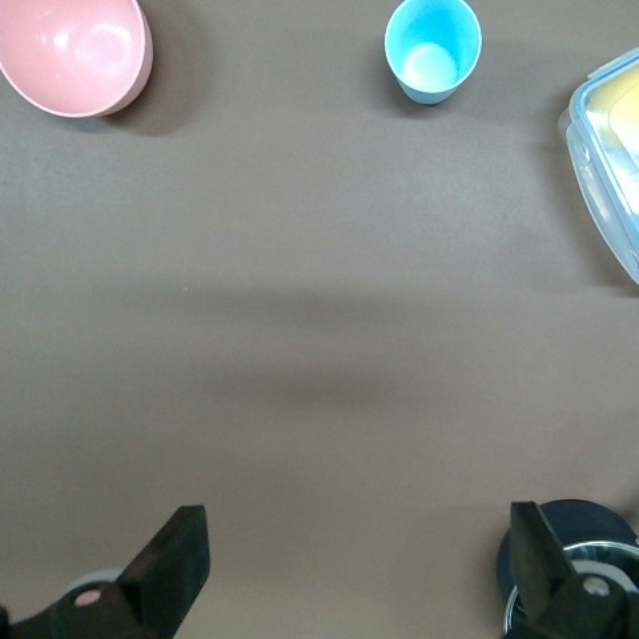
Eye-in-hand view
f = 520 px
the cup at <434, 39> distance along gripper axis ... 342 millimetres
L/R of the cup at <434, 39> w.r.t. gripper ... Right
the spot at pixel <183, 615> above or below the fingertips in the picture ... Below
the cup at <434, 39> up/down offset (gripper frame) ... Up by 282 millimetres
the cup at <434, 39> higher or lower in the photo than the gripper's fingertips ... Higher
